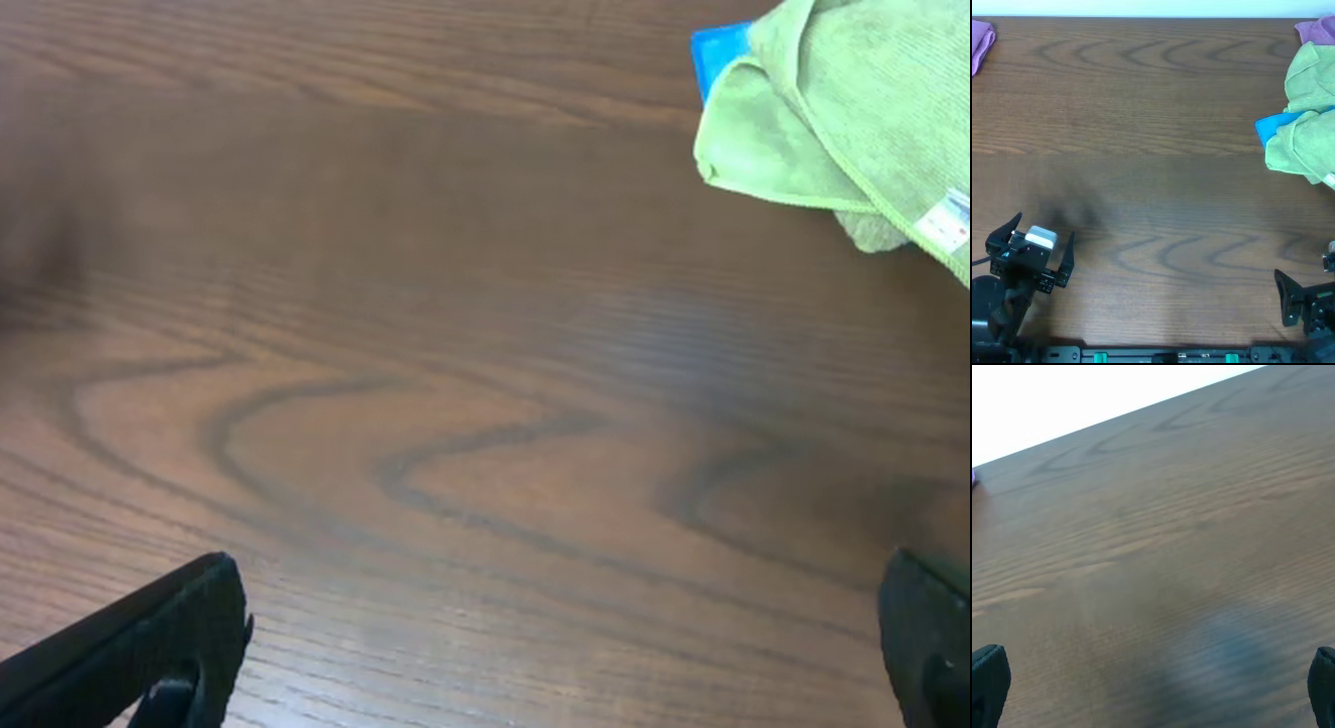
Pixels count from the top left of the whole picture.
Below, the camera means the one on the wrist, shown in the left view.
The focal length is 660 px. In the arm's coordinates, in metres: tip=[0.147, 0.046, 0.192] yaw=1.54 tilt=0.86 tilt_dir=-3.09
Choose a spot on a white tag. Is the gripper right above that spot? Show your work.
White tag: at (954, 215)
Spot straight below the gripper: (601, 642)
Gap right in the image ≈ 0.169 m
Gap up in the image ≈ 0.180 m
Image right, in the arm's axes = (cos(yaw), sin(yaw)) = (cos(1.54), sin(1.54)) = (0.031, 1.000)
Image up, in the arm's axes = (-sin(yaw), cos(yaw)) = (-1.000, 0.031)
Move = gap right × image right + gap up × image up = 0.169 × (0.031, 1.000) + 0.180 × (-1.000, 0.031) = (-0.175, 0.175) m
Target = tip + move = (0.147, 0.046) + (-0.175, 0.175) = (-0.028, 0.221) m
Distance to move = √((-0.175)² + 0.175²) = 0.247 m
Lined up (within 0.02 m)? 0.247 ≥ 0.02, so no
